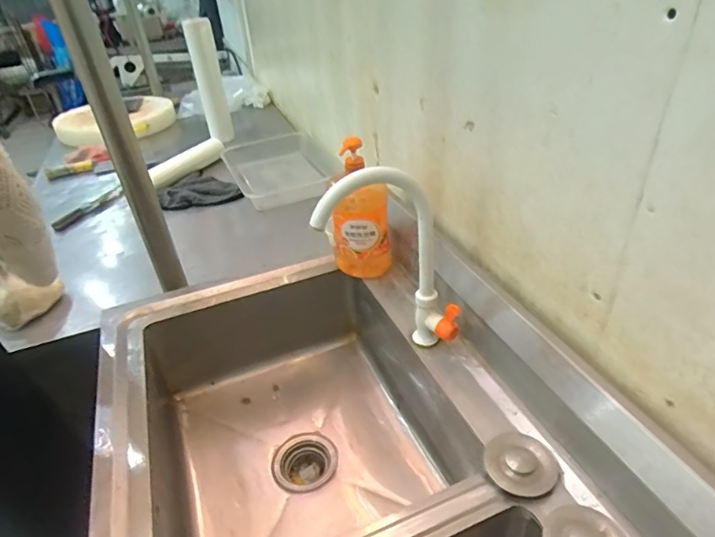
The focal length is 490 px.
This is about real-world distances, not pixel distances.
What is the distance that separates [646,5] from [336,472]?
763 millimetres

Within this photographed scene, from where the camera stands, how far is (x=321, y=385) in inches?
39.43

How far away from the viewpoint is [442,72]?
75.5 cm

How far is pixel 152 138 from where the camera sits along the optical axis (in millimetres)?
1913

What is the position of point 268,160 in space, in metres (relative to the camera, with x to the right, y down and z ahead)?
(-0.289, -0.352, 1.588)

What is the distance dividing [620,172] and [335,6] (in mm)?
859

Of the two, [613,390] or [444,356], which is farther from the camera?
[444,356]

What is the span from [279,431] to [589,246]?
25.28 inches

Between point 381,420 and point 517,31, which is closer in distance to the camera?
point 517,31

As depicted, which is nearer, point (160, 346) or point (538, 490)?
point (538, 490)

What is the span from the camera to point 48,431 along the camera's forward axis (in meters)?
0.825

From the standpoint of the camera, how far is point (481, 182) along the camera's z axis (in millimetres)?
730

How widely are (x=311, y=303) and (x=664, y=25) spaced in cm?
73.0

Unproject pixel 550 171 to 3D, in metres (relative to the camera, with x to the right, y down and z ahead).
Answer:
(0.232, -0.117, 0.585)

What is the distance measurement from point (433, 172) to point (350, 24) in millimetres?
472

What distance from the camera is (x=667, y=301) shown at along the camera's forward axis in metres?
0.472

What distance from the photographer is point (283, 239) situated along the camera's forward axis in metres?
1.344

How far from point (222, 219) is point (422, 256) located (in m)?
0.792

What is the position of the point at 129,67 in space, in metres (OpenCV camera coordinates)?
(-1.147, -1.010, 2.460)

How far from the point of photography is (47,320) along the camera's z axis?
3.231 ft

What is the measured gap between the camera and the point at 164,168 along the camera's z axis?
149.6cm

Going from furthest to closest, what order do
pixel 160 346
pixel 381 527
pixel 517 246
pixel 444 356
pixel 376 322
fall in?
pixel 376 322 → pixel 160 346 → pixel 444 356 → pixel 517 246 → pixel 381 527

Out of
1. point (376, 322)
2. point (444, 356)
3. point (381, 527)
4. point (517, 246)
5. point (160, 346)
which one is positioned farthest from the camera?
point (376, 322)
